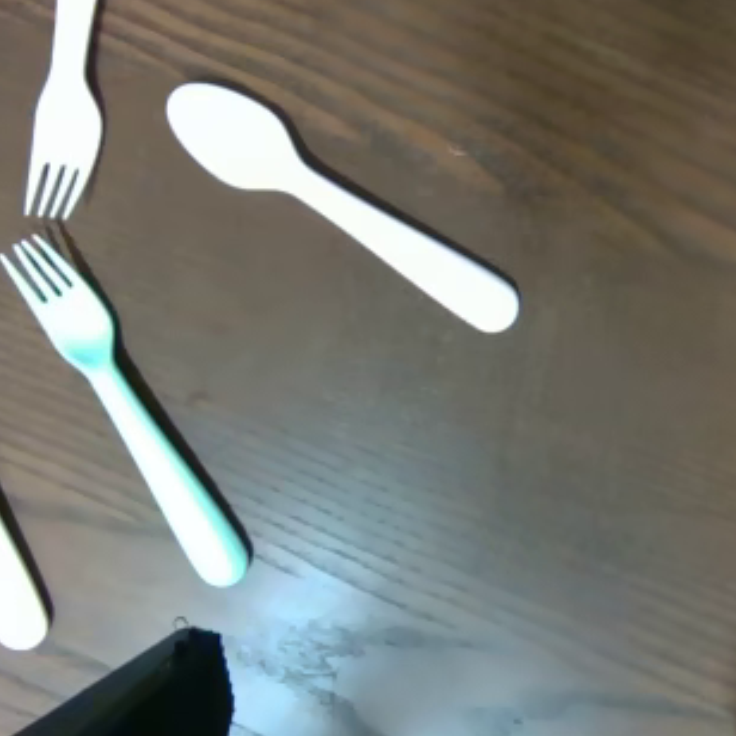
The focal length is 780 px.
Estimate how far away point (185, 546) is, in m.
0.324
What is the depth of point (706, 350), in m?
0.328
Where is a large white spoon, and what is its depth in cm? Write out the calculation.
Position in the image: (228, 130)
Edge pixels: (172, 92), (499, 329)
Span in the image = √((499 − 172)² + (329 − 92)²) = 404 px
True span ≈ 16.3 cm
Depth = focal length × true span ÷ span in the image = 780 × 16.3 ÷ 404 = 31.5 cm
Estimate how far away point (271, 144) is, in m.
0.313
